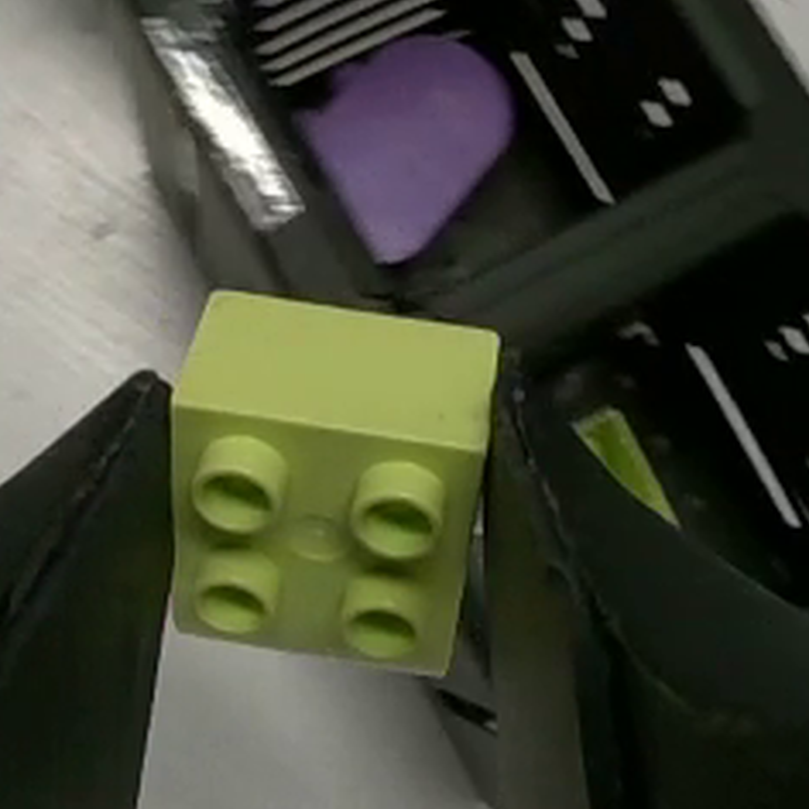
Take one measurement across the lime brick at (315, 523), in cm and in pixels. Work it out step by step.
True size ≈ 3.8 cm
Opposite edges: (296, 649), (348, 310)
Size in the image = sqrt((348 - 296)^2 + (649 - 310)^2) = 343 px
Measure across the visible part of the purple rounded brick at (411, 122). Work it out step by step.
True size ≈ 4.2 cm
Opposite edges: (373, 57), (461, 208)
Size in the image = sqrt((461 - 373)^2 + (208 - 57)^2) = 175 px
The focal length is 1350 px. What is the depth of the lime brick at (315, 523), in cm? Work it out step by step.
Depth = focal length * true size / size in the image = 1350 * 3.8 / 343 = 15.0 cm
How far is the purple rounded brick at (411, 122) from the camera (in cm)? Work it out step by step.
Depth = focal length * true size / size in the image = 1350 * 4.2 / 175 = 32.4 cm
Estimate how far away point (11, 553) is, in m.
0.09
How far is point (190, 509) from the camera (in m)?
0.14
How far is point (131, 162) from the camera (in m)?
0.37
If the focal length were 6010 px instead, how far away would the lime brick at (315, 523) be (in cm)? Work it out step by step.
Depth = focal length * true size / size in the image = 6010 * 3.8 / 343 = 66.6 cm
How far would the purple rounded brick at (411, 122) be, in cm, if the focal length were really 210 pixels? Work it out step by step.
Depth = focal length * true size / size in the image = 210 * 4.2 / 175 = 5.0 cm
